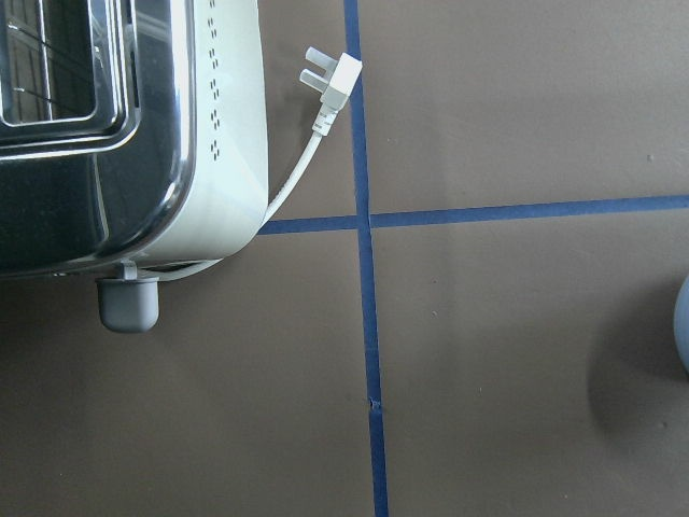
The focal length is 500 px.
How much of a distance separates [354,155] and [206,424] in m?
0.23

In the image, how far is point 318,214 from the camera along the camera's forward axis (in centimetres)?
36.6

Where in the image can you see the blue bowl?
(684,322)

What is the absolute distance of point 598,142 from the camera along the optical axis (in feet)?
1.18

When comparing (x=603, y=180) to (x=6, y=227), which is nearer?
(x=6, y=227)

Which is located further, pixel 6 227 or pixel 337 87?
pixel 337 87

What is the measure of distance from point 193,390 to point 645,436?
0.33m

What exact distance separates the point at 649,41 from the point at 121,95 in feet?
1.18

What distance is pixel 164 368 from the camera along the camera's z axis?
37.0cm

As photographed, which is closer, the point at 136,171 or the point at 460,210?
the point at 136,171

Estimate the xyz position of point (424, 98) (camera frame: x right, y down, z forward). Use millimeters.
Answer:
(58, -118, 363)

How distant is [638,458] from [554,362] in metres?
0.09

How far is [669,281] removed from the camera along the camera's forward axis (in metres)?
0.36

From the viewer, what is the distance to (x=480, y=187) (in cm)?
36.3

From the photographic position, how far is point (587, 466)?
0.36 metres

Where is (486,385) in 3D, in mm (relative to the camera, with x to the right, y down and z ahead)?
(102, 90, 364)

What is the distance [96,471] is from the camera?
372mm

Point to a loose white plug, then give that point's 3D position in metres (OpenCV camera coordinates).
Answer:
[335,80], at (-0.006, -0.120, 0.332)

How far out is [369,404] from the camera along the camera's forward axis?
1.203 feet
